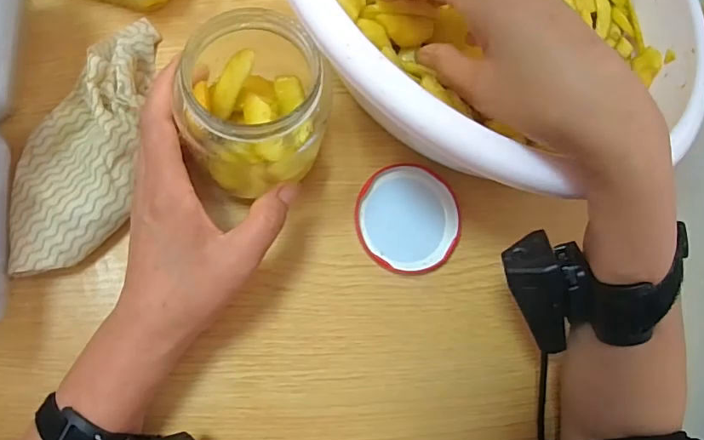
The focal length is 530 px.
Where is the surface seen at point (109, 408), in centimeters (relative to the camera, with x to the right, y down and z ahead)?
(-12.7, 10.4, 24.9)

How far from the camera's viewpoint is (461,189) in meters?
0.37

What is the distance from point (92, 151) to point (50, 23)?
5.39 inches

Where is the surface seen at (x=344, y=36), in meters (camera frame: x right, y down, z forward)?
(0.000, -0.086, 0.239)

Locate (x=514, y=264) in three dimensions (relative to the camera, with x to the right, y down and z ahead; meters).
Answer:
(0.088, 0.023, 0.272)

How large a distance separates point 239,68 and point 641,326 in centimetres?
26.4

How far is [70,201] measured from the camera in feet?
0.95

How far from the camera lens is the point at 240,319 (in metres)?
0.32

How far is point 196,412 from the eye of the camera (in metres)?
0.31

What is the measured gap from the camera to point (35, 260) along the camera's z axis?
0.935 feet

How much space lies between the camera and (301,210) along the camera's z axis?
34.4 cm

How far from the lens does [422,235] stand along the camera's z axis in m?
0.35

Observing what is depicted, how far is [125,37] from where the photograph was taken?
0.33 m

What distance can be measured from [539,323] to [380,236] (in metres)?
0.12

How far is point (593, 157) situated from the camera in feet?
0.68
